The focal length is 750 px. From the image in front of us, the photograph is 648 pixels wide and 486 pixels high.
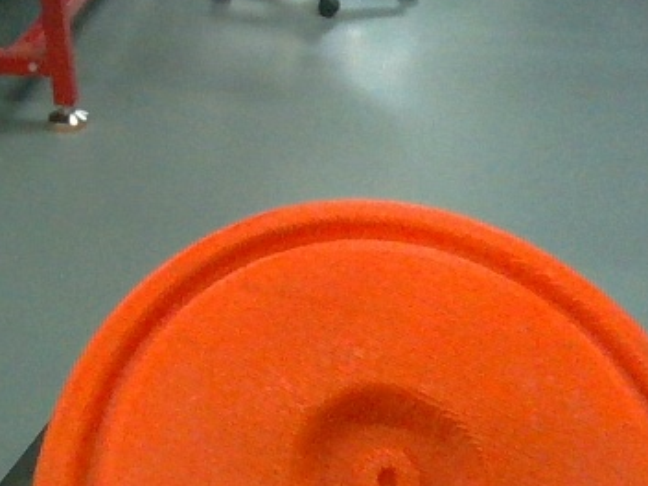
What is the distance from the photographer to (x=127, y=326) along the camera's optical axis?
70mm

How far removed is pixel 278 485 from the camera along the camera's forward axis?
7.2cm

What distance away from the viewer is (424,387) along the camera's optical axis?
74 mm

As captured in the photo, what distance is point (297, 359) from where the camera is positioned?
0.239ft

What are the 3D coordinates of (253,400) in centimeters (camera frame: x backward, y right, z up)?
(-7.2, -0.7, -1.5)

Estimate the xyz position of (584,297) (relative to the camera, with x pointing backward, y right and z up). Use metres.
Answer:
(-0.074, 0.025, -0.005)

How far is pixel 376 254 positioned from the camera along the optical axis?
0.072 metres

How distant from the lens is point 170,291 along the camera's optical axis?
7.0 centimetres

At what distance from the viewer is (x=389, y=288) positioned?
73 mm

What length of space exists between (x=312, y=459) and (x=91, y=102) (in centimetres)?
158.2

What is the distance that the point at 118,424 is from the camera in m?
0.071

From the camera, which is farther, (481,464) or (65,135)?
(65,135)

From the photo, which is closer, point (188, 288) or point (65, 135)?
point (188, 288)

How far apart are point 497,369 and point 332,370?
16mm

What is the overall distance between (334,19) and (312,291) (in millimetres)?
2164

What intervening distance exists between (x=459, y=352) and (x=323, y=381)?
1.3 cm

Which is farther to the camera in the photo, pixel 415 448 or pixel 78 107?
pixel 78 107

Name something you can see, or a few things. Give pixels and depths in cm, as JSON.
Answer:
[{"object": "orange disc", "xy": [391, 457], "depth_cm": 7.4}]
